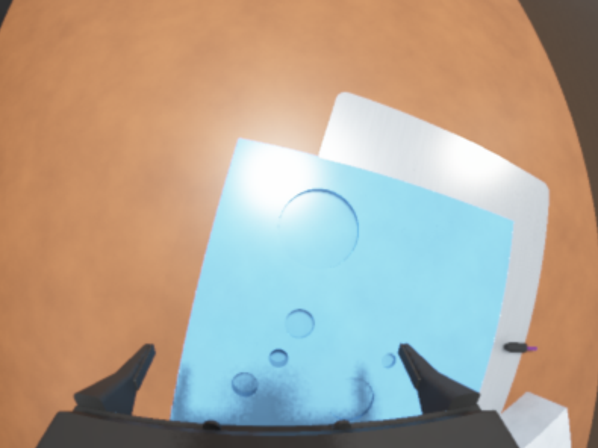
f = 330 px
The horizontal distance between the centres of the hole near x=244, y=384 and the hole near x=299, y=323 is 0.053 m.
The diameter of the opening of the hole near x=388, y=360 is 0.011 m.
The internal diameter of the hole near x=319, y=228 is 0.052 m.
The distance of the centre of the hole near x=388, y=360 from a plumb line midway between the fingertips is 0.078 m.
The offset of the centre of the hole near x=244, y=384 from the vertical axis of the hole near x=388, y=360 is 0.094 m.
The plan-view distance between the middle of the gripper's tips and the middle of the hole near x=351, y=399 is 0.071 m.
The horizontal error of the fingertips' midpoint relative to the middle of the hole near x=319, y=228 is 0.067 m.
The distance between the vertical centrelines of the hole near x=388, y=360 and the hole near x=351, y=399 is 0.036 m.
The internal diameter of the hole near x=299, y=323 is 0.019 m.
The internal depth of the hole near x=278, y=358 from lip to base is 0.015 m.
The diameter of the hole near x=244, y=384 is 0.017 m.
